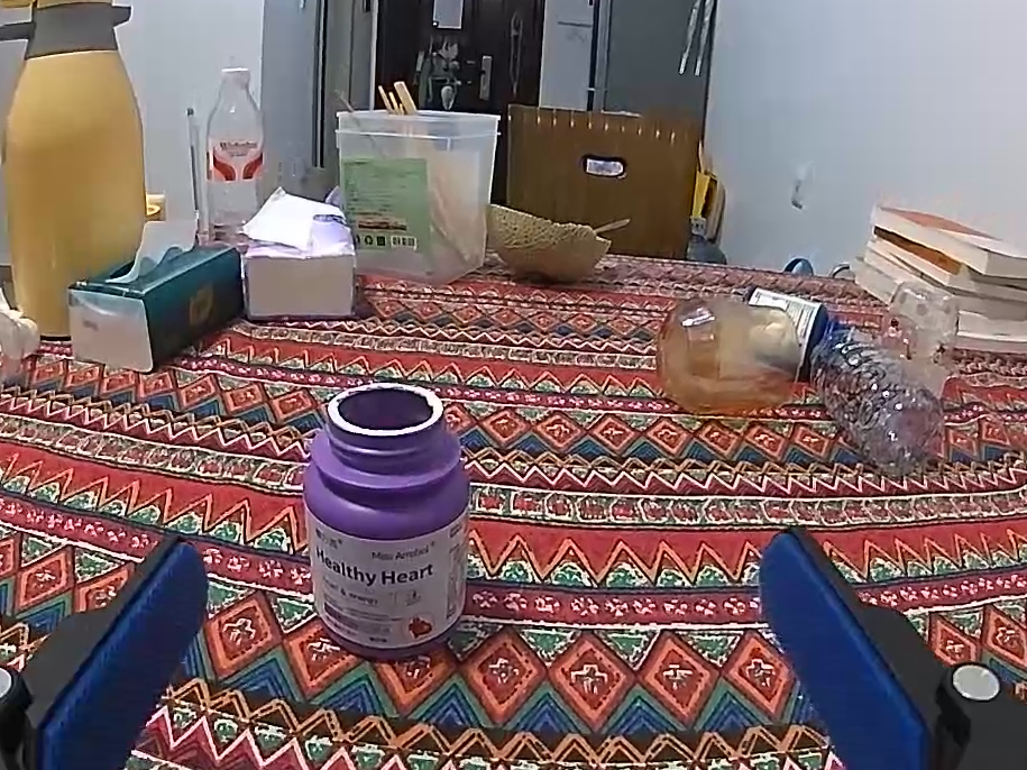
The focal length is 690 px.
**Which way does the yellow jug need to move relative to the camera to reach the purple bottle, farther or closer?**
closer

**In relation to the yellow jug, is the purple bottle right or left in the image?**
right

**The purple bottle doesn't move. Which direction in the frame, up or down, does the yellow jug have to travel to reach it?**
down

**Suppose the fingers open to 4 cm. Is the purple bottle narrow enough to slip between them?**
nope

